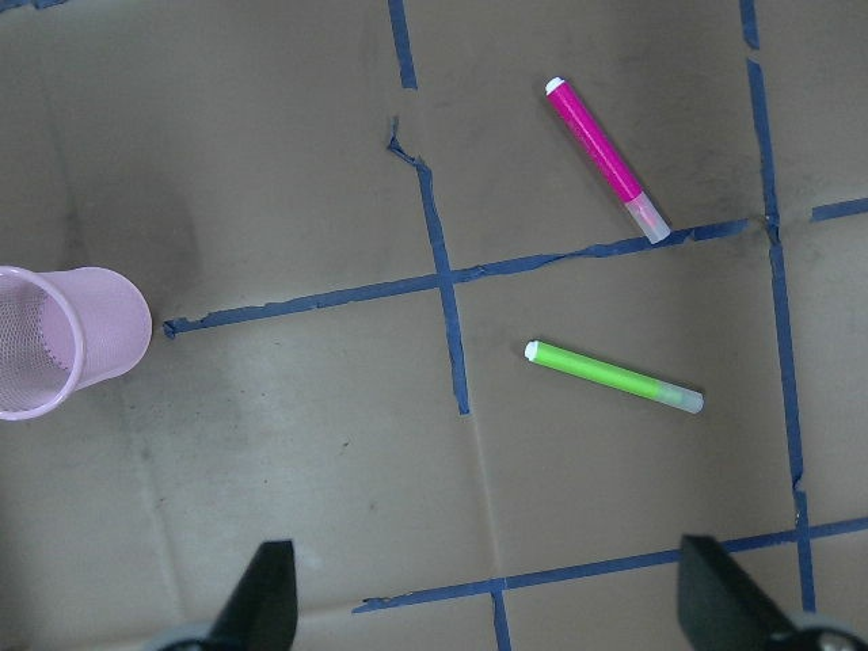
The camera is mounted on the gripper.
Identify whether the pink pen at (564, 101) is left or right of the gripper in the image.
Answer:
right
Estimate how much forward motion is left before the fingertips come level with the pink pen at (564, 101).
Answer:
0.285 m
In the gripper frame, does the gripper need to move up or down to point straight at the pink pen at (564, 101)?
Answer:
up
